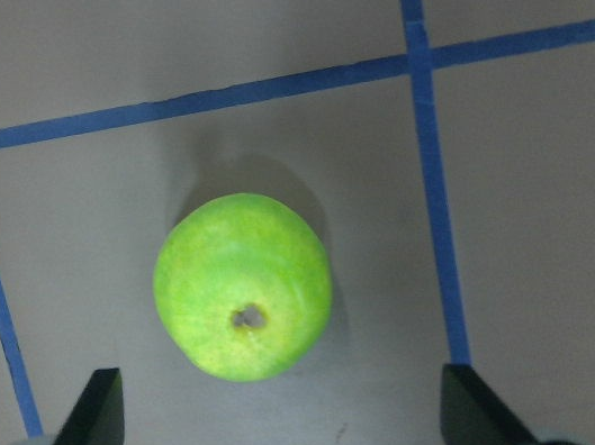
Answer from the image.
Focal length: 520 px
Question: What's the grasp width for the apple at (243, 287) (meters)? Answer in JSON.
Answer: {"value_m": 0.075}

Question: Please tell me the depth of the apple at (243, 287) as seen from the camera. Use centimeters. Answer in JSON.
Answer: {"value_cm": 20.5}

